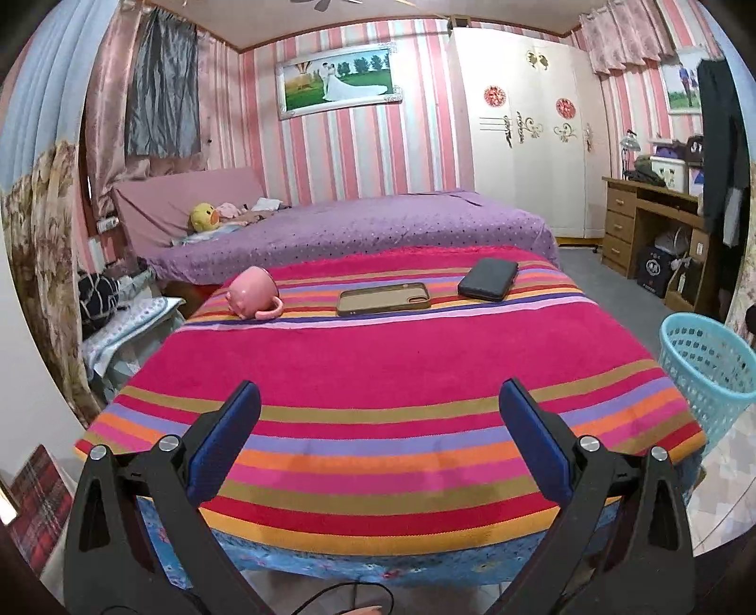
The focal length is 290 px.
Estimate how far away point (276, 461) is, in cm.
21.2
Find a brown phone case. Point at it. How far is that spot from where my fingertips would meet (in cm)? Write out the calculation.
Where the fingertips would meet: at (377, 377), depth ≈ 13.1 cm
Brown phone case: at (384, 299), depth ≈ 47.9 cm
Ahead = object depth - fingertip depth = 47.9 - 13.1 = 34.8 cm
Right of the fingertips ≈ 1.0 cm
Down from the fingertips ≈ -3.7 cm
Distance = √(ahead² + right² + down²) = √(34.8² + 1.0² + (-3.7)²) = 35.0 cm
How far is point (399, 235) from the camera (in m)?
1.161
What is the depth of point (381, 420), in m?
0.249
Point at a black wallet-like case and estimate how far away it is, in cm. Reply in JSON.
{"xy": [488, 279], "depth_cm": 46.7}
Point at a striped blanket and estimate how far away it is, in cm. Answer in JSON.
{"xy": [378, 360], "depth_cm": 33.1}
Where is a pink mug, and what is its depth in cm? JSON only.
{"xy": [251, 294], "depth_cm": 44.1}
